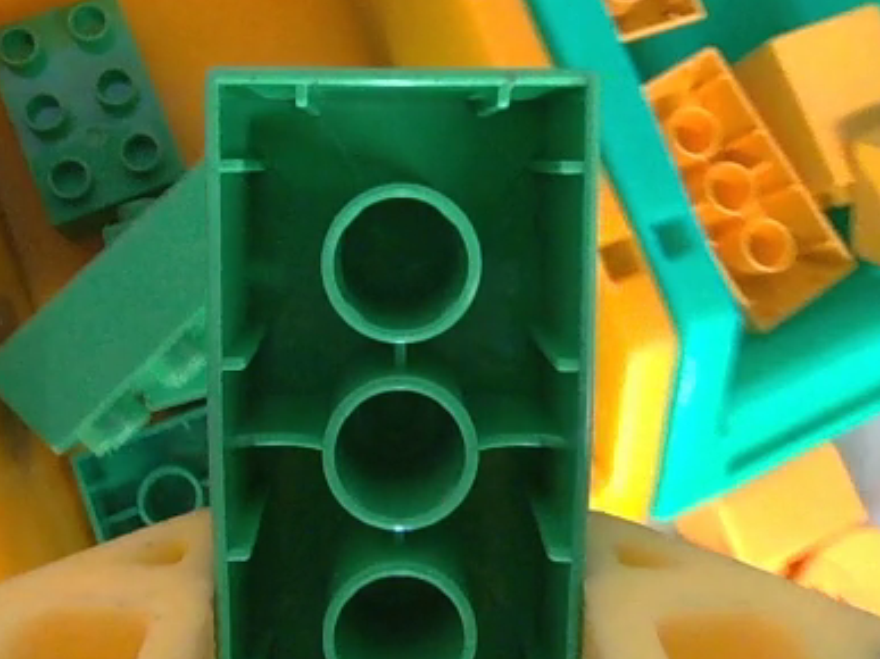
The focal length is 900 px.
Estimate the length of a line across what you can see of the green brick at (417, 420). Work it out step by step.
Physical span: about 2.9 cm
Endpoints: (212, 420), (587, 420)
Span in pixels = 587 - 212 = 375 px
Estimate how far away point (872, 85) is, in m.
0.21
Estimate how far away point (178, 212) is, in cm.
15.4
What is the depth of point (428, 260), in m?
0.08
